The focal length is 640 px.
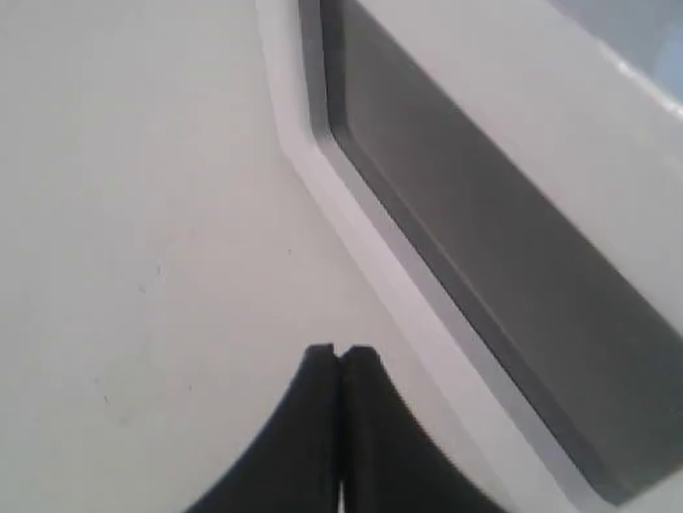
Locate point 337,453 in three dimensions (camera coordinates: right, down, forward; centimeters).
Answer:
(-0.1, 2.8, 9.3)

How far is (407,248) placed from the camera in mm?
311

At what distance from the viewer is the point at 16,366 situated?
1.158ft

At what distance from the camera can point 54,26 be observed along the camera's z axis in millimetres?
539

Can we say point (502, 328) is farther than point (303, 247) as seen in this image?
No

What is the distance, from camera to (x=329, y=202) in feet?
1.233

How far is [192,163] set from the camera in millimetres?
441

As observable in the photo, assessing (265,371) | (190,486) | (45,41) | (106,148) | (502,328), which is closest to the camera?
(502,328)

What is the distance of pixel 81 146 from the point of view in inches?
17.83

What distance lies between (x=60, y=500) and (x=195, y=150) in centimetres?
23.5

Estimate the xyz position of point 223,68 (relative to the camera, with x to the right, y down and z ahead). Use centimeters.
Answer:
(-9.3, -14.8, 50.1)

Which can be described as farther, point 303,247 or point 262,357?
point 303,247

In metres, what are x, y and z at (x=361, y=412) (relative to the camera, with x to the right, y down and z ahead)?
(0.003, 0.022, 0.092)

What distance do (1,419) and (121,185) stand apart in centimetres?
16.3

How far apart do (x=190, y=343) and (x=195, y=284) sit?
39 millimetres

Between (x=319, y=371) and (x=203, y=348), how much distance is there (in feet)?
0.869

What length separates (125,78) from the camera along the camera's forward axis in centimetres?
49.6

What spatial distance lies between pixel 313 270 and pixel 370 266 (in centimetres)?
4.3

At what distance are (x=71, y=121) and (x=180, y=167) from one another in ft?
0.326

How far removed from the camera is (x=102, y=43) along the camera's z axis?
0.524 meters

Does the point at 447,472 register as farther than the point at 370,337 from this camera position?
No

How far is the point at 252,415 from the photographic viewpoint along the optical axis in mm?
334

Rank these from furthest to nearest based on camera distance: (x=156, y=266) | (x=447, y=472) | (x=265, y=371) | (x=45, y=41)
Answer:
(x=45, y=41) > (x=156, y=266) > (x=265, y=371) > (x=447, y=472)
